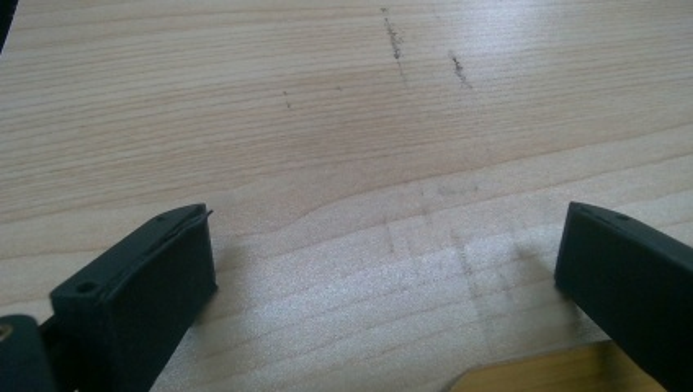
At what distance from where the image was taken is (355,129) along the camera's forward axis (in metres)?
0.118

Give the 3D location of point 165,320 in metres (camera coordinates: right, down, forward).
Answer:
(-0.035, 0.024, 0.068)

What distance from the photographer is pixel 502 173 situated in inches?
4.34

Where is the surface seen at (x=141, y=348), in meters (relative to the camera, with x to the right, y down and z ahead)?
(-0.035, 0.027, 0.061)

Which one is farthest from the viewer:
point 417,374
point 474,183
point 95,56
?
point 95,56

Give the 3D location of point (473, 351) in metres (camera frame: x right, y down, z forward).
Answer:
(0.032, 0.039, 0.088)

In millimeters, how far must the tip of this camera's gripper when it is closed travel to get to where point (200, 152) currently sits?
62

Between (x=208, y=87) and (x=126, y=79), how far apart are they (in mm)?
31

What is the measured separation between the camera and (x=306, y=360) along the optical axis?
87 millimetres

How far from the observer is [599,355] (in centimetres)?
8.1

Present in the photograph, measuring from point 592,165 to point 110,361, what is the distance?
13.3cm

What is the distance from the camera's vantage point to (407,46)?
0.135 meters

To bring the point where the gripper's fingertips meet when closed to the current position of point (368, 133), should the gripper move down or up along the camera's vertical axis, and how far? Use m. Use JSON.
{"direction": "up", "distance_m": 0.027}

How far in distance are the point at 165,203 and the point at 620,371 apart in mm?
124

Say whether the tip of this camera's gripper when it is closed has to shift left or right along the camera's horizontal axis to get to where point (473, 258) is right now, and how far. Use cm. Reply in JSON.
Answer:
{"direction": "right", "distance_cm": 2.5}

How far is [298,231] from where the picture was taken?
0.336 feet

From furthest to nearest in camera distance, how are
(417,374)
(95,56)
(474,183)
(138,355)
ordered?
(95,56)
(474,183)
(417,374)
(138,355)

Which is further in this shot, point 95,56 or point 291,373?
point 95,56

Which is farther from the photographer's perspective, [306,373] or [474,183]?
[474,183]

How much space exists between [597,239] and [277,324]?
0.076 meters

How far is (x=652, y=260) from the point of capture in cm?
6.2

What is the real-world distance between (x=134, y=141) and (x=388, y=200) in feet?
0.281

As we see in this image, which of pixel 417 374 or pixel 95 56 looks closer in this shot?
pixel 417 374

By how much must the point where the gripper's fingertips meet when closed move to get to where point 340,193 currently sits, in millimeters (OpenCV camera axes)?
(-12, -7, -5)

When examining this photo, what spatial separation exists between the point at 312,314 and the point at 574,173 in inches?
3.56

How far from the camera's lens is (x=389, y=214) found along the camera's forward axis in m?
0.105

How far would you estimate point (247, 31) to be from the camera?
14.0 cm
